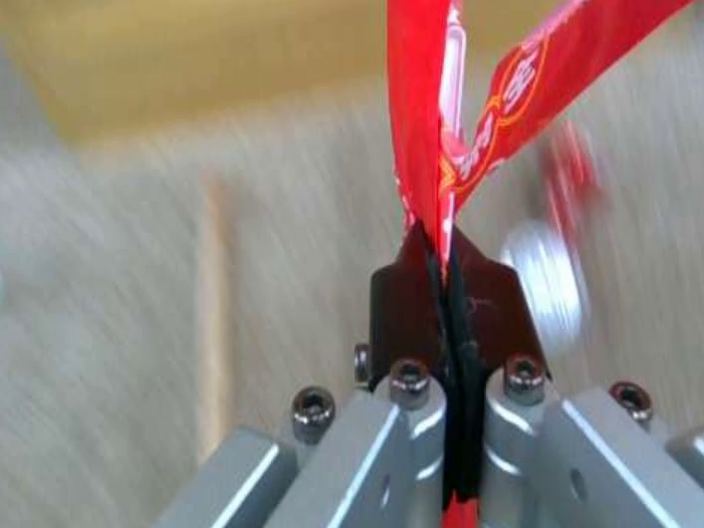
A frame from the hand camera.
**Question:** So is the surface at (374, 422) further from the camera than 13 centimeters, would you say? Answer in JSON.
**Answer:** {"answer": false}

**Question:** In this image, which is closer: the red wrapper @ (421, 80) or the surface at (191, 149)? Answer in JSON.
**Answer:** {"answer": "red wrapper @ (421, 80)"}

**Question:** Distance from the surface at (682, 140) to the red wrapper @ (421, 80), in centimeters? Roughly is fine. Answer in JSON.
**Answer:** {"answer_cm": 36}

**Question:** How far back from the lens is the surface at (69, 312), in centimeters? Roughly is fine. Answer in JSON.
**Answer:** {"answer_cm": 40}

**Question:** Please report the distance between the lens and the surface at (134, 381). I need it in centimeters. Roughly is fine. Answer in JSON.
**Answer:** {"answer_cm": 36}

